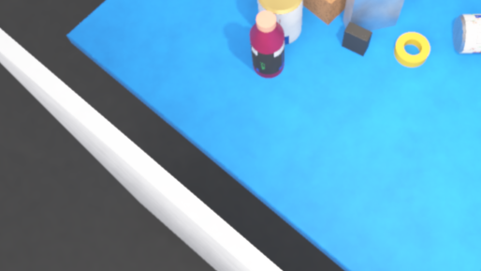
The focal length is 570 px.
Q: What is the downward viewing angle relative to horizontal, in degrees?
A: 70
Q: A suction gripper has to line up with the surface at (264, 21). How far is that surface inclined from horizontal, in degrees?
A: 1
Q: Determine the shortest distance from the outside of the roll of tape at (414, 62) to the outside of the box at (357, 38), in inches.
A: 1.8
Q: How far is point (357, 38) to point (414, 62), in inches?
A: 4.3
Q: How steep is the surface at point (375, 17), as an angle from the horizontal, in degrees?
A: 90
